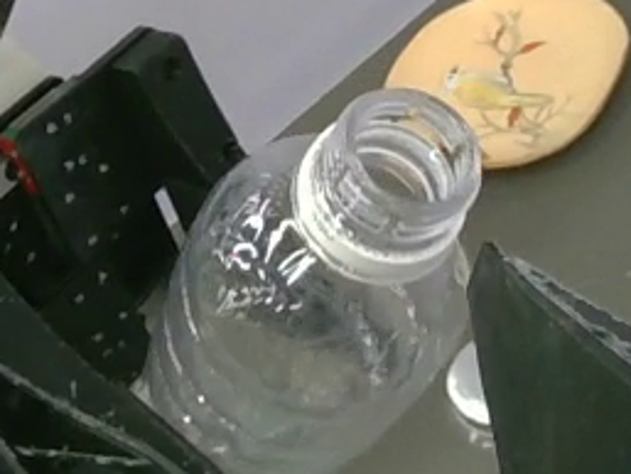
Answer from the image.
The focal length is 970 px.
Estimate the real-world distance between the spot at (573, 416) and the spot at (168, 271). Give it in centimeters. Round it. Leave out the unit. 22
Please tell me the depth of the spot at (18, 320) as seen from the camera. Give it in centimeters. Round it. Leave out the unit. 25
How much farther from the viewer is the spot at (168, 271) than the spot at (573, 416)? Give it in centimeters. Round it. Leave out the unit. 20
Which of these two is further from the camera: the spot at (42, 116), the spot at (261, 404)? spot at (42, 116)
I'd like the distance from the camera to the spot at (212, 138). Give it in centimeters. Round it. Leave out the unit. 29
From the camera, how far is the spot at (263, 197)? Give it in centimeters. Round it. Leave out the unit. 20
